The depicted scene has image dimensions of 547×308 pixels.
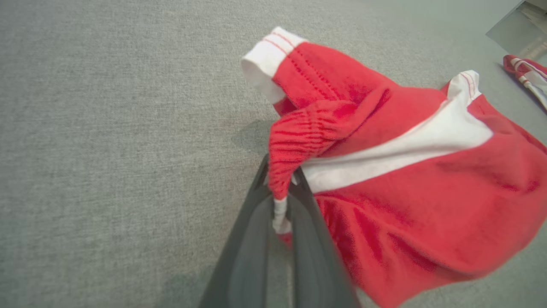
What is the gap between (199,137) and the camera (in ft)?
0.417

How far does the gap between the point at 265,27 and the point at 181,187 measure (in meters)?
0.167

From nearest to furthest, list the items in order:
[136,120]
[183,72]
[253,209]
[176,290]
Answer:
[253,209]
[176,290]
[136,120]
[183,72]

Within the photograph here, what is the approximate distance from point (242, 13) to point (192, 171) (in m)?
0.170

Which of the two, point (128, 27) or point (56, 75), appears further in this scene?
point (128, 27)

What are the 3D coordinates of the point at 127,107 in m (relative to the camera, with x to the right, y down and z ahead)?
(-0.089, -0.025, 0.125)

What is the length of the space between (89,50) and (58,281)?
0.141m

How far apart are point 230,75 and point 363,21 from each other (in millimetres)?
212

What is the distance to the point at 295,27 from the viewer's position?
0.210 metres

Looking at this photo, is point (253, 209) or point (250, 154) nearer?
point (253, 209)

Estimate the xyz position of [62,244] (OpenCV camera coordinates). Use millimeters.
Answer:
(-95, 44, 89)

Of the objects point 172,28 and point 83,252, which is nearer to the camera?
point 83,252

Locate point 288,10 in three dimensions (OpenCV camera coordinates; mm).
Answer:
(17, -151, 227)

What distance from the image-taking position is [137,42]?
15.2 cm

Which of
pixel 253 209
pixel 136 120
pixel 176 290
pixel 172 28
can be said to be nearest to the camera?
pixel 253 209

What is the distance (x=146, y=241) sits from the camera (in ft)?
0.320

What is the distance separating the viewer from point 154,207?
0.343 ft

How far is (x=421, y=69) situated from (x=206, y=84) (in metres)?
0.237

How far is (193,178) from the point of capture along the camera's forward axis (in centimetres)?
11.5

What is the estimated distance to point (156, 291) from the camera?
9.1cm

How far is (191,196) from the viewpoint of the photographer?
0.364 feet

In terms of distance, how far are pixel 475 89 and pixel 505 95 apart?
0.386 ft

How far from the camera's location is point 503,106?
253 millimetres
